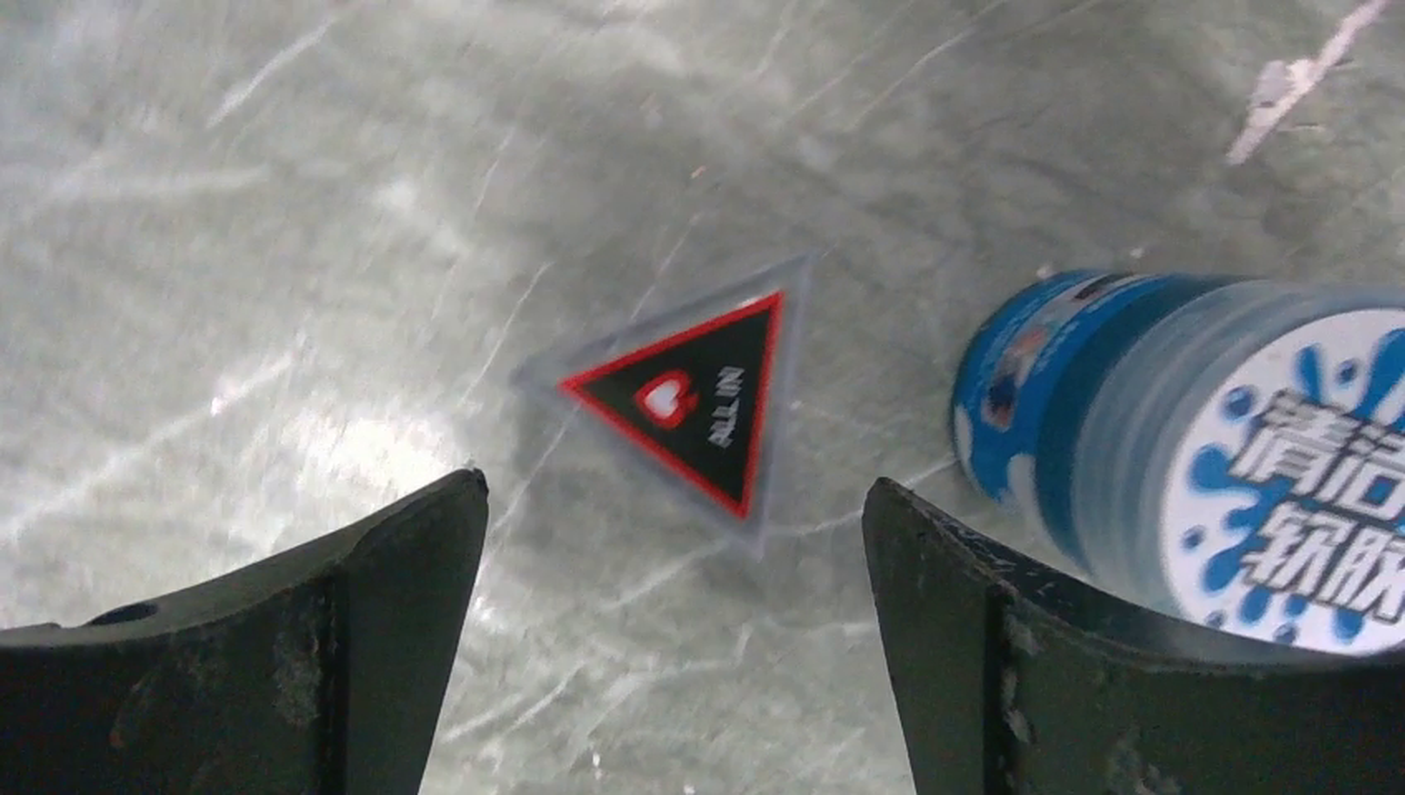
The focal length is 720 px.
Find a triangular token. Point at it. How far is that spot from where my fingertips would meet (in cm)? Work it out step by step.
Where the fingertips would meet: at (671, 486), depth ≈ 14.9 cm
Triangular token: at (680, 385), depth ≈ 15.9 cm
Ahead = object depth - fingertip depth = 15.9 - 14.9 = 1.0 cm
Right of the fingertips ≈ 0.2 cm
Down from the fingertips ≈ -2.1 cm
Total distance = √(ahead² + right² + down²) = √(1.0² + 0.2² + (-2.1)²) = 2.3 cm
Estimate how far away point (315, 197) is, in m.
0.153
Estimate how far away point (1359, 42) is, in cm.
16.3
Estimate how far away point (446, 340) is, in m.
0.162
